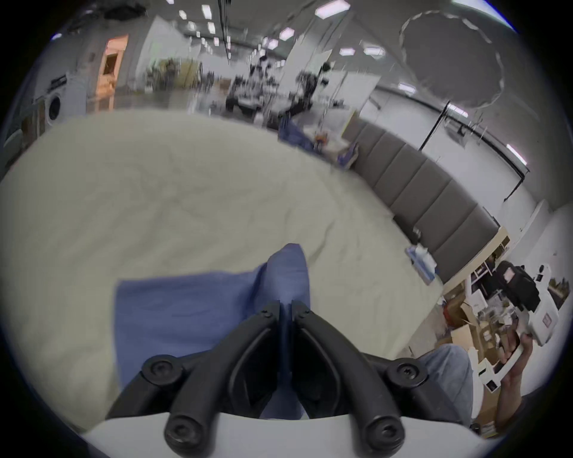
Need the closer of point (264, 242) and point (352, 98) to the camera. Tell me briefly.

Point (264, 242) is nearer.

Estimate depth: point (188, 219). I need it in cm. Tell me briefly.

It's about 30.5 centimeters away.

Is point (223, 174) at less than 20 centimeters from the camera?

no

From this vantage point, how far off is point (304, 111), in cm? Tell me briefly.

219.2 centimeters, roughly.

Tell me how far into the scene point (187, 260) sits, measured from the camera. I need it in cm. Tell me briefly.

24.1 centimeters.

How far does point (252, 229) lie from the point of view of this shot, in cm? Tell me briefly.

Around 36.4 centimeters.

